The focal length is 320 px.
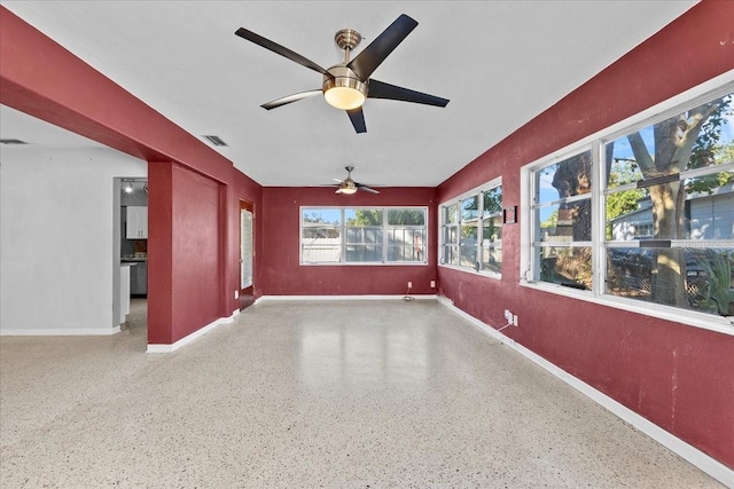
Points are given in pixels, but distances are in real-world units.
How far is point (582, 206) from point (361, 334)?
3079 mm

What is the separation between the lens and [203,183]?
15.5 ft

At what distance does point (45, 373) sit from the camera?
3.17 m

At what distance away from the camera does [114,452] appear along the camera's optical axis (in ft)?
6.43

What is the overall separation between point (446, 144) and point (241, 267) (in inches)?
170

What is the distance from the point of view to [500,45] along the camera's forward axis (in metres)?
2.19

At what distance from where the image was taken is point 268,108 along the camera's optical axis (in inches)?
96.7

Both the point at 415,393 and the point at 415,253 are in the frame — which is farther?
the point at 415,253

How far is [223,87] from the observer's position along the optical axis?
2795mm

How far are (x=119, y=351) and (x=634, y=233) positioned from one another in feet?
17.7

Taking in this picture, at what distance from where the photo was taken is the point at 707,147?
1.90 metres

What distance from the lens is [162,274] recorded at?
380 centimetres

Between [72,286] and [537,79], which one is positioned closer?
[537,79]

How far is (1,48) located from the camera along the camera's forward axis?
1836mm

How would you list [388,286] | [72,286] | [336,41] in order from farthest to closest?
1. [388,286]
2. [72,286]
3. [336,41]

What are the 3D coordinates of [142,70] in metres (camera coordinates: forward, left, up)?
(2.52, 1.78, 1.38)

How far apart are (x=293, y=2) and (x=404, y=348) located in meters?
3.52

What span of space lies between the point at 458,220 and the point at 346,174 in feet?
7.73

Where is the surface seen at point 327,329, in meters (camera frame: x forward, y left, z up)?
(4.84, 0.60, -1.29)

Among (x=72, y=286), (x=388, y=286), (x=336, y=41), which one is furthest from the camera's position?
(x=388, y=286)

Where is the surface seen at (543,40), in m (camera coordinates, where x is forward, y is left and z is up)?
(2.14, -1.19, 1.37)

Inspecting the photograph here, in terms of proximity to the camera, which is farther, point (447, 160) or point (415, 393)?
point (447, 160)

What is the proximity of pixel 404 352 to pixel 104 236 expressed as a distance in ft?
14.7
